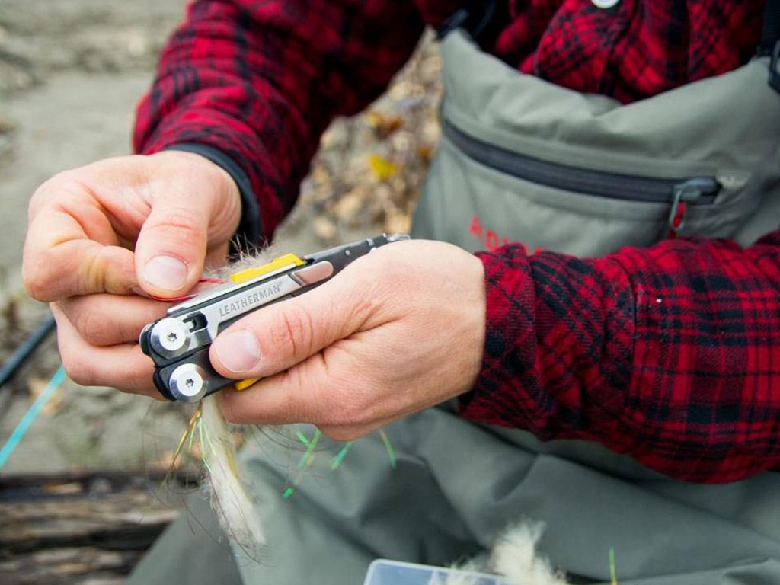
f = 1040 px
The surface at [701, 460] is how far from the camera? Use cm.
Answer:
54.6
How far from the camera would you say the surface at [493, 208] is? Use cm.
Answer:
64.3
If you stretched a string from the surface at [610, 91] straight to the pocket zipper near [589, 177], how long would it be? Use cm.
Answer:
6.4
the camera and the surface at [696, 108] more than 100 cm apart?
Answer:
no
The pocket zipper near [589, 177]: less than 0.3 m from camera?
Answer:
no
